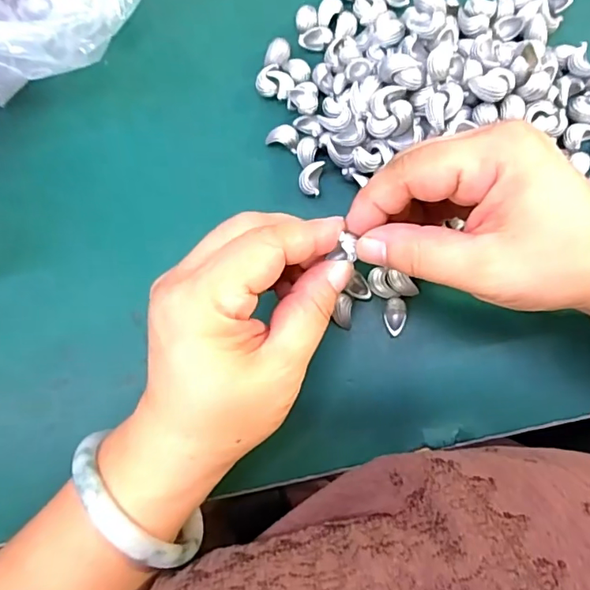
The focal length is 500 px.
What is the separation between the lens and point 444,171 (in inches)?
7.28

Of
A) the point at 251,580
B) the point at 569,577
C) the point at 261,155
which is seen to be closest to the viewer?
the point at 569,577

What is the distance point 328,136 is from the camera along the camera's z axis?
280mm

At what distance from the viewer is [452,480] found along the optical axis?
0.19 meters

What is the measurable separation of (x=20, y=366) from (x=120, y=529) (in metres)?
0.15

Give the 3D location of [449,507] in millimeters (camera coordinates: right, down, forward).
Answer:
(55, 76, 176)

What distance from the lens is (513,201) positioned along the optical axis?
17.6 centimetres

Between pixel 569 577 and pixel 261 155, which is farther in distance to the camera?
pixel 261 155

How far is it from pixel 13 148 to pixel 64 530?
23.6 cm

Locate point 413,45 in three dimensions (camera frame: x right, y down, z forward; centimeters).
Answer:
(6.5, -13.7, 27.2)

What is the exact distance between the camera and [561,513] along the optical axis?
6.46 inches

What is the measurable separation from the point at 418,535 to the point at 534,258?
108mm

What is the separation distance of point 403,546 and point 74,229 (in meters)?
0.26

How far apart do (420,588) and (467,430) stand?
4.66 inches

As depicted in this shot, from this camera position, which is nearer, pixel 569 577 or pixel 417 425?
pixel 569 577

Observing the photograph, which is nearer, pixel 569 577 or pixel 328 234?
pixel 569 577

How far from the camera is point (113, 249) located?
0.31 metres

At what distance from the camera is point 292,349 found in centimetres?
19.8

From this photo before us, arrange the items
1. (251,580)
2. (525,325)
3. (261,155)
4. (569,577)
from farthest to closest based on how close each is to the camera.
(261,155)
(525,325)
(251,580)
(569,577)

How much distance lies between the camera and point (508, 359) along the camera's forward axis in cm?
26.6

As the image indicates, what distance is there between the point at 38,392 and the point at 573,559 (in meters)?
0.28

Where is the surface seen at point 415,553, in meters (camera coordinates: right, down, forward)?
(0.041, 0.087, 0.167)

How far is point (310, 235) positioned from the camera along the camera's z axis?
7.86 inches
